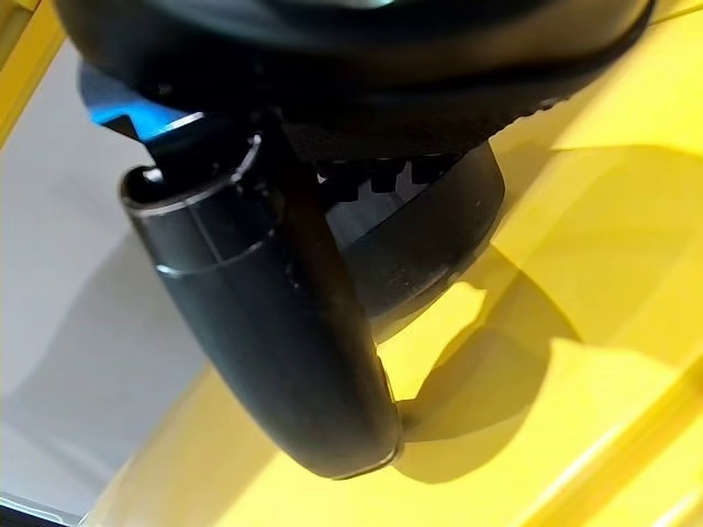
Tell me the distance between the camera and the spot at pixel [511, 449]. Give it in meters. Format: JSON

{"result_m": 0.107}

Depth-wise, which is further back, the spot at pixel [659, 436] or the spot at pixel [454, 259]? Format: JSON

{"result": "spot at pixel [454, 259]"}

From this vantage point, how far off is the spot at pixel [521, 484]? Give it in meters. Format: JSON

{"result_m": 0.100}

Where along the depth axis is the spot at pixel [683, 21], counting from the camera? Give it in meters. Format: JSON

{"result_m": 0.163}

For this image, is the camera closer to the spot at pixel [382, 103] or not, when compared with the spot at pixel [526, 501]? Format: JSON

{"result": true}

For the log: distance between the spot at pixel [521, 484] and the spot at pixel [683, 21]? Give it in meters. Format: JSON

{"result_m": 0.236}

